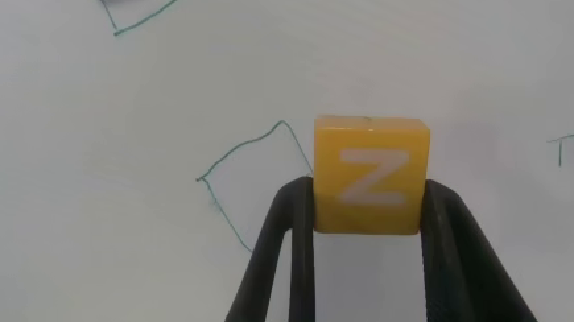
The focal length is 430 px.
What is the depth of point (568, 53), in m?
0.180
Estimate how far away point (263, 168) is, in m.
0.198
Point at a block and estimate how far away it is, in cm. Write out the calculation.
Location: (371, 149)
Endpoints: (369, 232), (372, 118)
Span in the image = √((372 - 369)² + (232 - 118)²) = 114 px
Physical span ≈ 3.2 cm
Depth = focal length · physical span / span in the image = 430 · 3.2 / 114 = 12.1 cm
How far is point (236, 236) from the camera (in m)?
0.212
